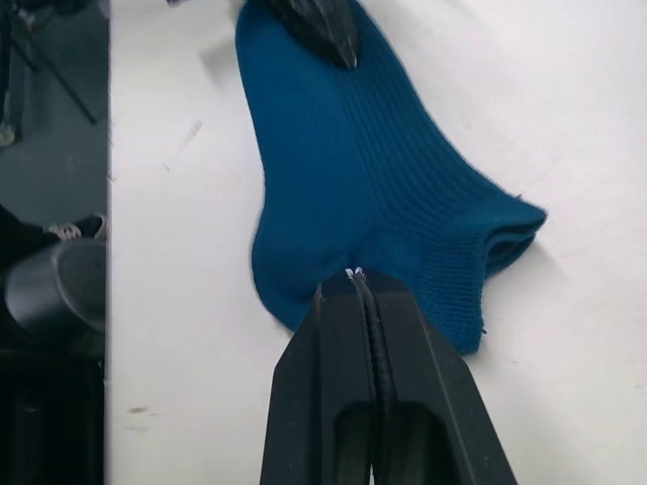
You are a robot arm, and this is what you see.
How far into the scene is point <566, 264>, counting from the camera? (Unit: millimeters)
around 147mm
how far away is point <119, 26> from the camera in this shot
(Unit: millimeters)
around 280mm
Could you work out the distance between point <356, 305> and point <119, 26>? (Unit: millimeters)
around 306mm
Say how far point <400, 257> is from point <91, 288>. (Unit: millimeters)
around 253mm
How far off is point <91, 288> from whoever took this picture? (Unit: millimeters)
around 290mm
